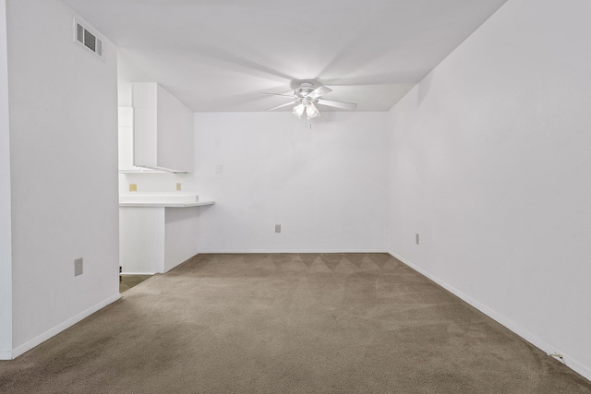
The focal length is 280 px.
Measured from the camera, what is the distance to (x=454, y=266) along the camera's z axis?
102 inches

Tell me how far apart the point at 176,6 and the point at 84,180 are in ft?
4.67

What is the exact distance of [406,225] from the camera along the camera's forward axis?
149 inches

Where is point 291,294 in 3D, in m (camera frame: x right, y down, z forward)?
(-0.04, 0.90, 2.59)

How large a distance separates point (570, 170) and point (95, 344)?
2856 mm

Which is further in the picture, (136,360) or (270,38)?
(270,38)

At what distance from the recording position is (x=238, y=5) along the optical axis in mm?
1978

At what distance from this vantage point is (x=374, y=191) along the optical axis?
14.9 feet

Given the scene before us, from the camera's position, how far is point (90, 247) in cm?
215

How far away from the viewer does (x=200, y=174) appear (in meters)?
4.53

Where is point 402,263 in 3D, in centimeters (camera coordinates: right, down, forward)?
(144, 90, 380)

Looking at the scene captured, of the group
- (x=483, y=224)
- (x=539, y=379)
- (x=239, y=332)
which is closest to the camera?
(x=539, y=379)

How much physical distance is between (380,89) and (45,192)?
136 inches

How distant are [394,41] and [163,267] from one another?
11.1 feet

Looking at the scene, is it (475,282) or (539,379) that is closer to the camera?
(539,379)

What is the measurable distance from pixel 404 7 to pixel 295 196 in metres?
2.95

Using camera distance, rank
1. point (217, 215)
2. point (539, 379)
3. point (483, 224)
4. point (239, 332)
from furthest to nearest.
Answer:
point (217, 215)
point (483, 224)
point (239, 332)
point (539, 379)

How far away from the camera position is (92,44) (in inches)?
86.0

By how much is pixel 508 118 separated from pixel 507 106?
9 cm

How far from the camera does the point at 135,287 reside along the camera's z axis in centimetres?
281

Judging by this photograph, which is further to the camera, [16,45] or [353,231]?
[353,231]

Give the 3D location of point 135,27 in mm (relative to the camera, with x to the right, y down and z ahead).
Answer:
(-1260, -1336, 2217)

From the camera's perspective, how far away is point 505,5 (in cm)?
193
